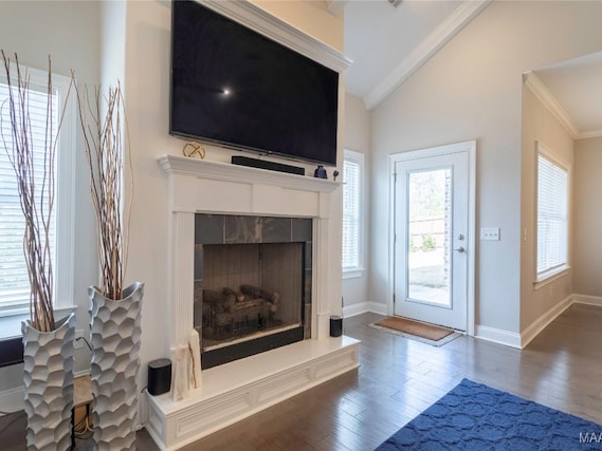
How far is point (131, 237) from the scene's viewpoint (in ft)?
6.41

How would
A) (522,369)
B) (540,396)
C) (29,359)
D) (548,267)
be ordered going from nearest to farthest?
1. (29,359)
2. (540,396)
3. (522,369)
4. (548,267)

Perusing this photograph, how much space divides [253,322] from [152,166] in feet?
4.71

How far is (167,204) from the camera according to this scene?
81.6 inches

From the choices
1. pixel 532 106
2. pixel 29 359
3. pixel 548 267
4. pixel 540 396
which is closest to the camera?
pixel 29 359

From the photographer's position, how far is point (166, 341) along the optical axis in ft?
6.86

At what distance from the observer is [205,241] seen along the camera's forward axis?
2219mm

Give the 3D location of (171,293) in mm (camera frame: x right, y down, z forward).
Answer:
(-796, 418, 2069)

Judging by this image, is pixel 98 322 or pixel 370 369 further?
pixel 370 369

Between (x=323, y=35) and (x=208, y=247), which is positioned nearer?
(x=208, y=247)

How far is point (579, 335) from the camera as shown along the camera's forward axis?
3.62 meters

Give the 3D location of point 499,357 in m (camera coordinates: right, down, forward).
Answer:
(1.83, 1.21, 2.99)

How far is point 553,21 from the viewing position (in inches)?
121

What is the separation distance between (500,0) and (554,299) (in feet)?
12.4

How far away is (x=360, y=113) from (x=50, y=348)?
13.5 ft

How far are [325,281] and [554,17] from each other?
3.29m

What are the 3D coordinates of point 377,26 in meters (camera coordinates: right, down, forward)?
(0.83, -2.15, 3.56)

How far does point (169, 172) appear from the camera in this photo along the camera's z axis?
6.71 ft

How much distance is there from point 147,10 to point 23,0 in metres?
0.87

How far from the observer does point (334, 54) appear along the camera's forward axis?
2905 millimetres

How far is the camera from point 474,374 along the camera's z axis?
8.70ft

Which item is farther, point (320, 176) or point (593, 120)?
point (593, 120)

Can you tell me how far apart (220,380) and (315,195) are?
1548mm
